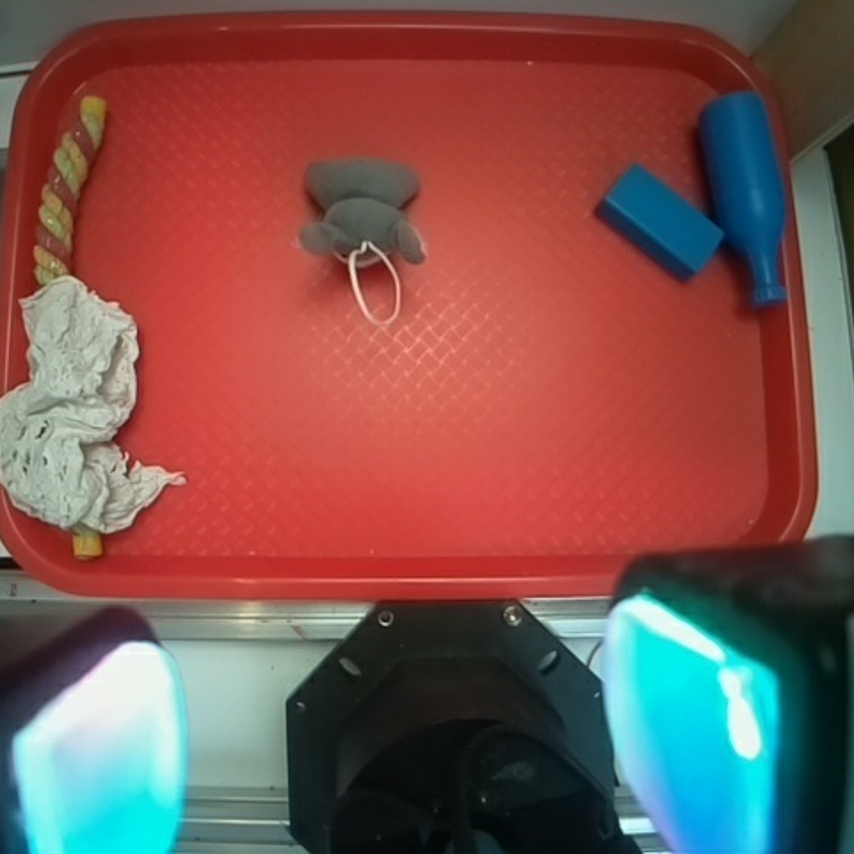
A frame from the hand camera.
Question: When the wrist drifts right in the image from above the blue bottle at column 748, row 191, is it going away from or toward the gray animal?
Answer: away from

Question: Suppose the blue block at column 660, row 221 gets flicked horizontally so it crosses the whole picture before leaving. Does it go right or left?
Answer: left

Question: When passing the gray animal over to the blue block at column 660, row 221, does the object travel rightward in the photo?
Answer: yes

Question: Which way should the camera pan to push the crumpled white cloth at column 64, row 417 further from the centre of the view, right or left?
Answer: right

